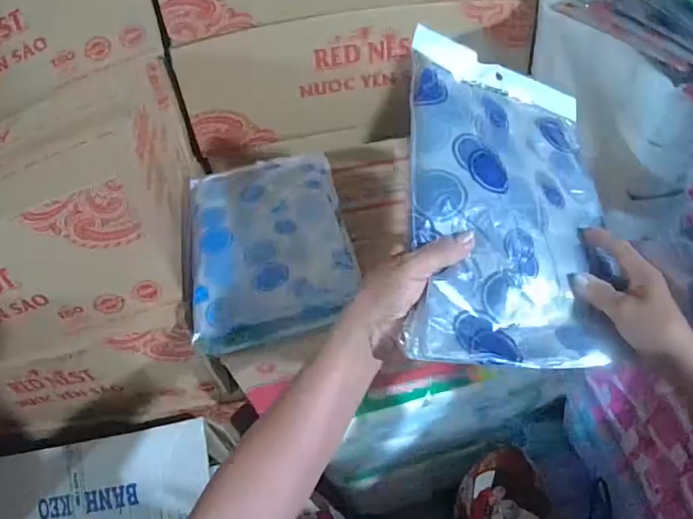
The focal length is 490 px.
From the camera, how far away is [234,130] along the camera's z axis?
31.26 inches

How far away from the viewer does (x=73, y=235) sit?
482mm

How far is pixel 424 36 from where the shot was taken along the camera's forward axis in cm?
43.4

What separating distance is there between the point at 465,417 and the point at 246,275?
15.61 inches

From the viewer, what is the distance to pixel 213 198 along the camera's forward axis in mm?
694

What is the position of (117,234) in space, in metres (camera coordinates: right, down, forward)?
(-0.252, -0.031, 0.499)

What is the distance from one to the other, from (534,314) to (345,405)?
0.17m

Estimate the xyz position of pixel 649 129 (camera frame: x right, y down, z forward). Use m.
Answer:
(0.361, -0.167, 0.499)

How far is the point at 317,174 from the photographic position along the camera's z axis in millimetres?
731

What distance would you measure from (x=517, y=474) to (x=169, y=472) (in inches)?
20.03

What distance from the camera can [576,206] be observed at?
423 millimetres

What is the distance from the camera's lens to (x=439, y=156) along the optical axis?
39.0 centimetres

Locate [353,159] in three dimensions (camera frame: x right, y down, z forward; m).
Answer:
(0.010, -0.162, 0.788)

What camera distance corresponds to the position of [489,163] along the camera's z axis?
0.40 m

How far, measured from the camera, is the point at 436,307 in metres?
0.36
